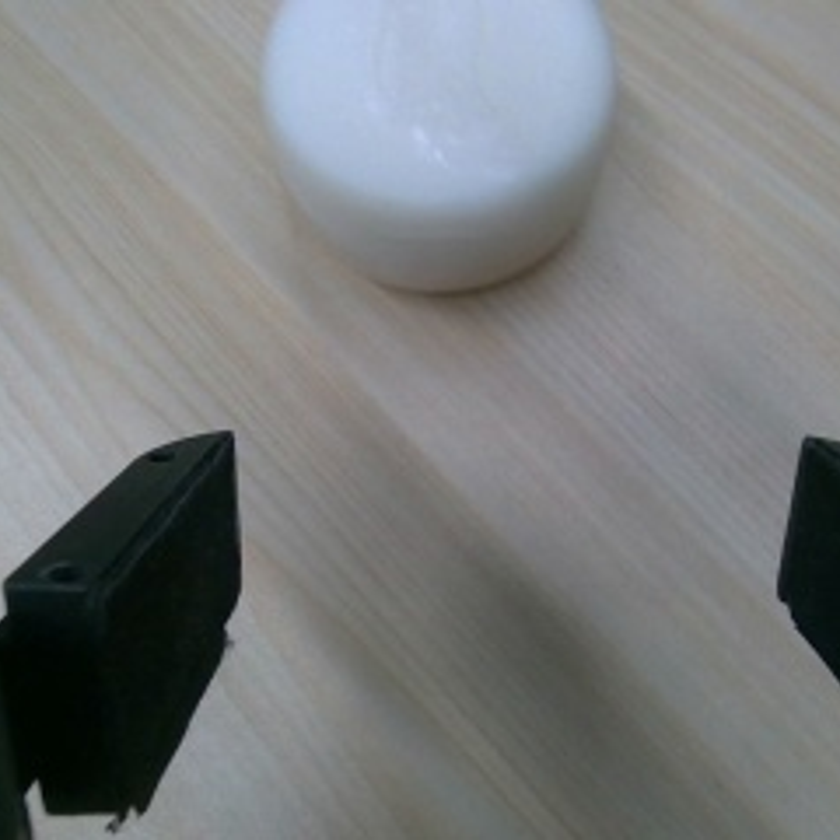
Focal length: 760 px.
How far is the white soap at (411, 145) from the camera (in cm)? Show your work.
True span ≈ 5.6 cm
Opposite edges: (274, 145), (603, 145)
Apparent span = 603 - 274 = 329 px
Depth = focal length × true span / apparent span = 760 × 5.6 / 329 = 12.9 cm
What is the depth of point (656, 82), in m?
0.17
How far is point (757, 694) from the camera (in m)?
0.14
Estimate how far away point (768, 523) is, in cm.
14.9
